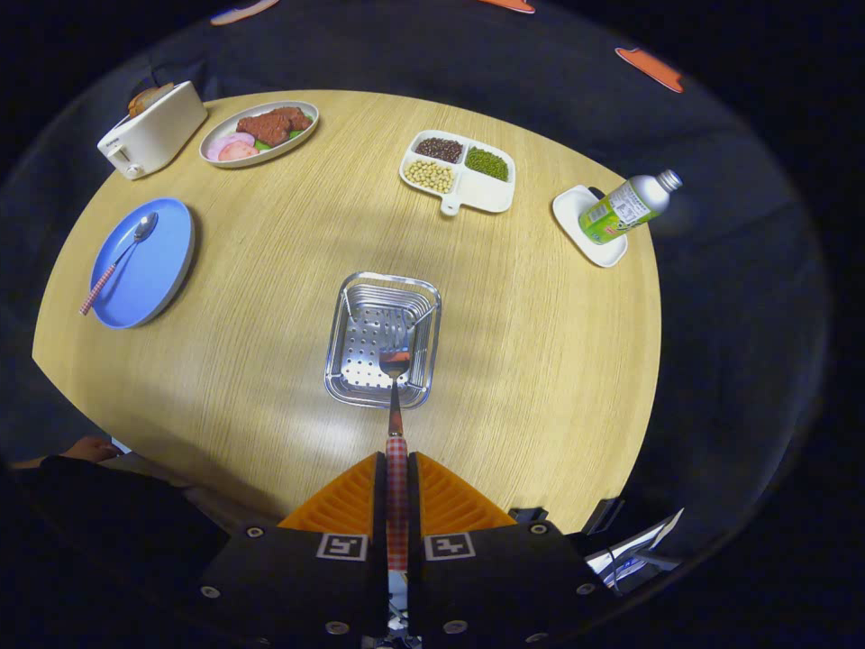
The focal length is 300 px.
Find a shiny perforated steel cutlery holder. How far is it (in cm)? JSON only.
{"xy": [383, 338], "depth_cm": 28.5}
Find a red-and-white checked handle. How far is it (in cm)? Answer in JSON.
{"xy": [397, 481], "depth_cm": 11.9}
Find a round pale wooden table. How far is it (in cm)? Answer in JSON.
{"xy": [535, 361], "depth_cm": 30.9}
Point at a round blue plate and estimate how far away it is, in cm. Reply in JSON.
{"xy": [160, 269], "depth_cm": 27.4}
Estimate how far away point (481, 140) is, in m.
0.353
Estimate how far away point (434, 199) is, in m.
0.327
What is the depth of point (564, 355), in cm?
31.5
